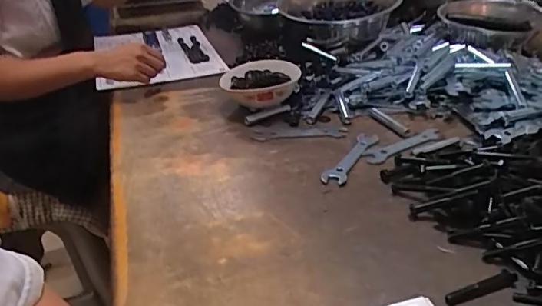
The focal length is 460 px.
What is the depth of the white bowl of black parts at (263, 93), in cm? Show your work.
Opposite edges: (218, 81), (301, 75)
True span across the view ≈ 14.9 cm
Span in pixels = √((301 - 218)² + (81 - 75)²) = 83 px
Distance = focal length · true span / span in pixels = 460 · 14.9 / 83 = 82.6 cm
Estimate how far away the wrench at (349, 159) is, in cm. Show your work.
Opposite edges: (375, 134), (327, 183)
True span across the view ≈ 10.2 cm
Span in pixels = √((375 - 327)² + (183 - 134)²) = 69 px
Distance = focal length · true span / span in pixels = 460 · 10.2 / 69 = 68.0 cm
